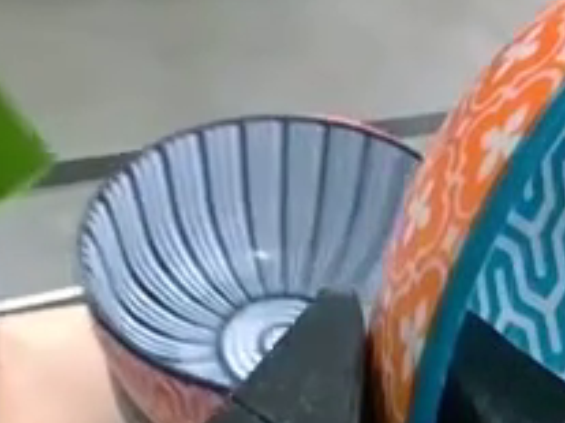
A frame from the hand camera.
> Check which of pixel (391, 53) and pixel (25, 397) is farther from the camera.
Pixel (391, 53).
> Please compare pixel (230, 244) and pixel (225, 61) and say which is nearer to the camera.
Pixel (230, 244).
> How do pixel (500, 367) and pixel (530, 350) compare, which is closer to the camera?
Pixel (500, 367).
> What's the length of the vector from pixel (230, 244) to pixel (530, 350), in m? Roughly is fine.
0.19 meters.
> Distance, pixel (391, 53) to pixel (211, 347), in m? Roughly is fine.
2.29 meters.
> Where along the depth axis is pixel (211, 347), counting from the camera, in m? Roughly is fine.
0.29 meters.
